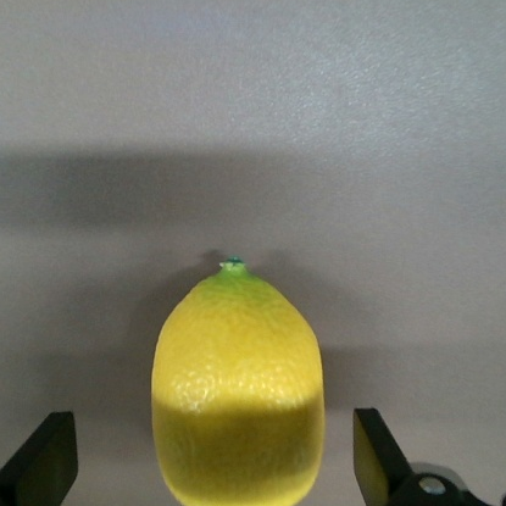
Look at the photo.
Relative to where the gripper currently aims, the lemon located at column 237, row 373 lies 0.8 centimeters to the right and 2.4 centimeters up.
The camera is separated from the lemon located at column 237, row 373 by 14.1 centimeters.
